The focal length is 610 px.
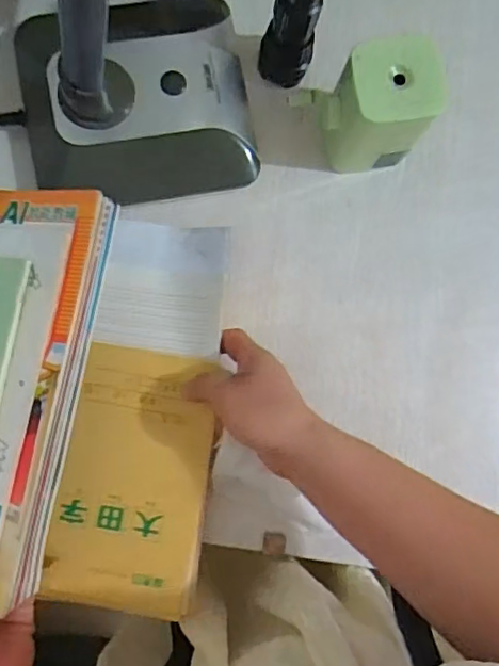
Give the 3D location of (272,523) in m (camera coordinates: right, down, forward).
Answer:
(0.019, 0.154, 0.490)

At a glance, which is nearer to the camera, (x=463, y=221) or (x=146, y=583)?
(x=146, y=583)

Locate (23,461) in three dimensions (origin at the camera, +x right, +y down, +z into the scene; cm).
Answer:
(-13.5, 7.7, 36.5)

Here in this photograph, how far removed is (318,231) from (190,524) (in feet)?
0.855

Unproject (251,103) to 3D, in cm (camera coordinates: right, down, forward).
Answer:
(0.1, -19.4, 51.9)

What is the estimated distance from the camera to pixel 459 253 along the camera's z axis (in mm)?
526

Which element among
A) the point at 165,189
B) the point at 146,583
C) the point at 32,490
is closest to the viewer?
the point at 32,490

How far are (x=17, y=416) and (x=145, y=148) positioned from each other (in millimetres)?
239

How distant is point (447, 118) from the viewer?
0.535 metres

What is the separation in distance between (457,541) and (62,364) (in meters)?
0.256

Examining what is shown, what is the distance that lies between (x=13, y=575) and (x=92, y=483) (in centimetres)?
10.9

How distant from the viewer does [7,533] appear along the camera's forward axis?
358 millimetres

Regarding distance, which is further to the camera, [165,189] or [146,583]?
[165,189]

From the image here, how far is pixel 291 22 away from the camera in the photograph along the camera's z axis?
1.471 ft

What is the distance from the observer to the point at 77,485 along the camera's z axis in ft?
1.501

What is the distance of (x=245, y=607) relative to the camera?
1.718ft

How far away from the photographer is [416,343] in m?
0.515

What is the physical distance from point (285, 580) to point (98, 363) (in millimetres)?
218

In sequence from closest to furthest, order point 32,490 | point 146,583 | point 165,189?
point 32,490 < point 146,583 < point 165,189

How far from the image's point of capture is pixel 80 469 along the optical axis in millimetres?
460

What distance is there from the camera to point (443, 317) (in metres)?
0.522

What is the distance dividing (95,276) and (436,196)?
0.304m

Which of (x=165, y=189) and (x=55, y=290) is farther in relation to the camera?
(x=165, y=189)
